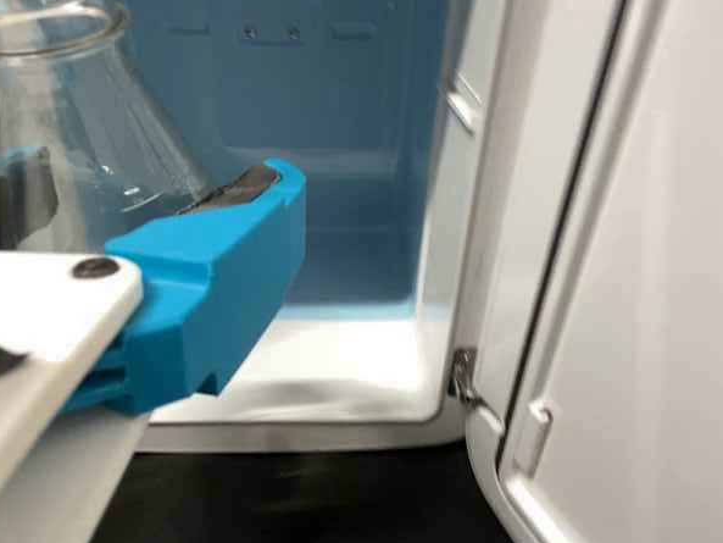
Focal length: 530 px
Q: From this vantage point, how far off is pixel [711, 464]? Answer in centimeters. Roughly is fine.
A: 16 centimeters
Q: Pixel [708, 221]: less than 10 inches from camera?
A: Yes
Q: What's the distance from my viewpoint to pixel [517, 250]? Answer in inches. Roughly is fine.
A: 8 inches
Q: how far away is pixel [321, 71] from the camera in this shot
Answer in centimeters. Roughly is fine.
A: 39 centimeters
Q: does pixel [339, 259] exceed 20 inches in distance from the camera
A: No
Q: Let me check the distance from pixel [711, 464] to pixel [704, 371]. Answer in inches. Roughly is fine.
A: 1 inch
